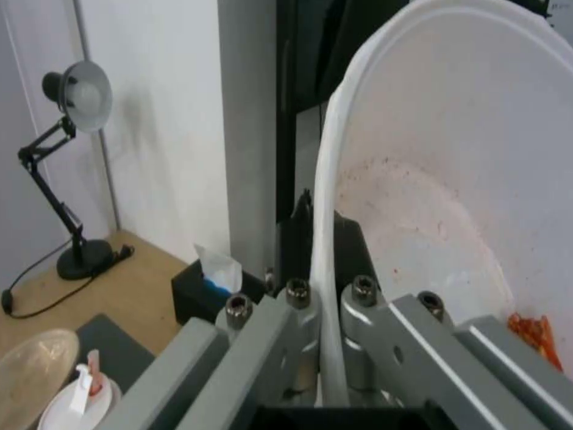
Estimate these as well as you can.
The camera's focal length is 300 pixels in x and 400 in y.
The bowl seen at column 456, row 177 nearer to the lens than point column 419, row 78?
No

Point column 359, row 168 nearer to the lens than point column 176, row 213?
Yes

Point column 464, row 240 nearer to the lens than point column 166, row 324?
Yes

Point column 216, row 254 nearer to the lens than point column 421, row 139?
No

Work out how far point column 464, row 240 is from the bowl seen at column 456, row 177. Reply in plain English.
Between point column 464, row 240 and the bowl seen at column 456, row 177, the distance is 3.5 centimetres.

